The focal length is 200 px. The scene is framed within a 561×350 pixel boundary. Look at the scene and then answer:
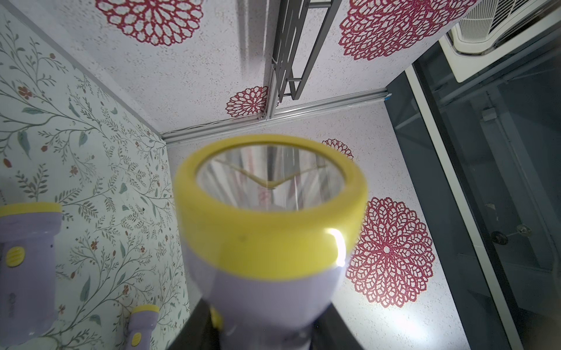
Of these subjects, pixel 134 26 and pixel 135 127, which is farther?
pixel 135 127

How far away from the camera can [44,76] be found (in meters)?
0.279

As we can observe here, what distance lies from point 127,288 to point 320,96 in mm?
805

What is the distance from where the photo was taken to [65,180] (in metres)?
0.278

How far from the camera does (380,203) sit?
2.688 feet

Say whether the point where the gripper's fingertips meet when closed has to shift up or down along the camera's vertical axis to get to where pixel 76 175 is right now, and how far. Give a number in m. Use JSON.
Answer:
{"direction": "up", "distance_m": 0.047}

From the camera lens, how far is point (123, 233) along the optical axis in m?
0.378

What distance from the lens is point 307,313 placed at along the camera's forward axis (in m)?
0.060

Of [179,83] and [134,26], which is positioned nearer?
[134,26]

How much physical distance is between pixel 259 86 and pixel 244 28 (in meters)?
0.214

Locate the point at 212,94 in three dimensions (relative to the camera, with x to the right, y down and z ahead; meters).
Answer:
(-0.165, -0.225, 0.596)

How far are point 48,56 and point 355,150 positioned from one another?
0.904 metres

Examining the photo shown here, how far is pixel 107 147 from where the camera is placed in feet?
1.255

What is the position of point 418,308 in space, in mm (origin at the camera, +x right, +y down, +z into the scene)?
(588, 494, 762)

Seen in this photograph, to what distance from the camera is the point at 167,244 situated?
54.6 centimetres

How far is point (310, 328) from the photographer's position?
0.068 m

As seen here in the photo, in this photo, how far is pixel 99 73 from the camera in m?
0.397

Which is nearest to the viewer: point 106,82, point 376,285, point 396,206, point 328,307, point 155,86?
point 328,307

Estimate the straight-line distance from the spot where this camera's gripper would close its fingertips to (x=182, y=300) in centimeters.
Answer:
60.7

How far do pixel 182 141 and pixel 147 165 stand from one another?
24.1 centimetres

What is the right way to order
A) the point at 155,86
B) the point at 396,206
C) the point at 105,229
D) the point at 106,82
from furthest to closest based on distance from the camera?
the point at 396,206, the point at 155,86, the point at 106,82, the point at 105,229

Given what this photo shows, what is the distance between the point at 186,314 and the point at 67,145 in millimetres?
519

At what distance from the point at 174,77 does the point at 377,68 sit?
674 mm

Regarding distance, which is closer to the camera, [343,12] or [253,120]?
[343,12]

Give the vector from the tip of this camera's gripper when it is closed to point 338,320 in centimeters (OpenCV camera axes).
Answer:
(2.4, -0.3, -2.8)

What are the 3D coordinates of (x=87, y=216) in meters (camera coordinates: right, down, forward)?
(-0.276, 0.063, 0.303)

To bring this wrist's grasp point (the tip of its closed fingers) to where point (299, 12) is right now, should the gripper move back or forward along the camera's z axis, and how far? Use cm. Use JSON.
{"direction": "forward", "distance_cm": 19.4}
